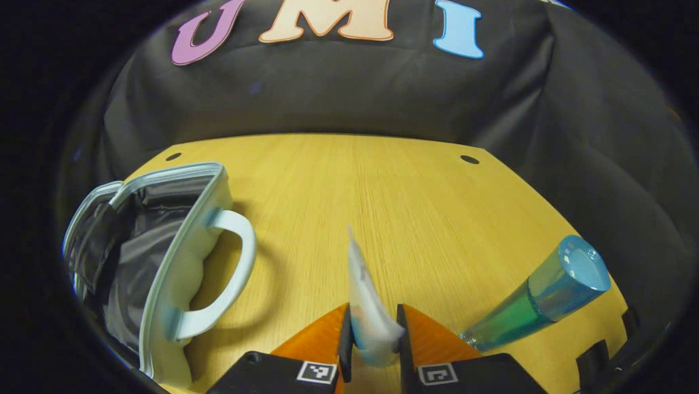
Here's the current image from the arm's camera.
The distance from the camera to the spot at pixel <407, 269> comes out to 0.206 m.
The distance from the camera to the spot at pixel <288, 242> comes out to 0.237 m.
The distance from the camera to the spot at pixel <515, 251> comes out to 0.225 m.
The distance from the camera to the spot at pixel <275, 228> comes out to 0.256 m.
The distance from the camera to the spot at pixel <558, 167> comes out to 0.474 m.
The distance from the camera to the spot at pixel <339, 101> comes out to 0.544 m.
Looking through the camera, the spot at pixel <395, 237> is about 0.249 m away.
